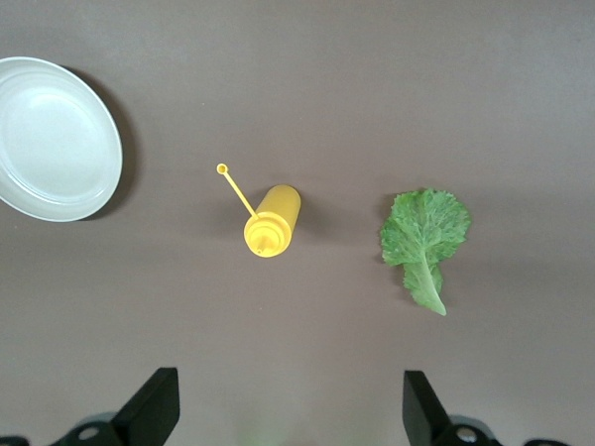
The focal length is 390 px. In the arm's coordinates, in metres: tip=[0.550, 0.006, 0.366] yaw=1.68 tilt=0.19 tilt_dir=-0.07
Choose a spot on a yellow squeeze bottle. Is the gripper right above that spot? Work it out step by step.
Yellow squeeze bottle: at (270, 227)
Where the gripper would land: (318, 201)
Gap right in the picture ≈ -0.043 m
Gap up in the picture ≈ 0.007 m (measured in the arm's xy plane; from this camera angle, the point appears below the landing spot)
Picture right, in the arm's axes = (cos(yaw), sin(yaw)) = (cos(1.68), sin(1.68)) = (-0.109, 0.994)
Picture up, in the arm's axes = (-sin(yaw), cos(yaw)) = (-0.994, -0.109)
Move = gap right × picture right + gap up × picture up = -0.043 × (-0.109, 0.994) + 0.007 × (-0.994, -0.109) = (-0.002, -0.044) m
Goal = tip + move = (0.550, 0.006) + (-0.002, -0.044) = (0.548, -0.038) m
Distance to move = √((-0.002)² + (-0.044)²) = 0.044 m
Lined up (within 0.02 m)? 0.044 ≥ 0.02, so no
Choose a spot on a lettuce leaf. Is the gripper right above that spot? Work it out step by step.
Lettuce leaf: at (423, 230)
Where the gripper would land: (318, 201)
Gap right in the picture ≈ 0.138 m
Gap up in the picture ≈ -0.034 m
Picture right, in the arm's axes = (cos(yaw), sin(yaw)) = (cos(1.68), sin(1.68)) = (-0.109, 0.994)
Picture up, in the arm's axes = (-sin(yaw), cos(yaw)) = (-0.994, -0.109)
Move = gap right × picture right + gap up × picture up = 0.138 × (-0.109, 0.994) + (-0.034) × (-0.994, -0.109) = (0.019, 0.141) m
Goal = tip + move = (0.550, 0.006) + (0.019, 0.141) = (0.569, 0.147) m
Distance to move = √(0.019² + 0.141²) = 0.142 m
Lined up (within 0.02 m)? 0.142 ≥ 0.02, so no
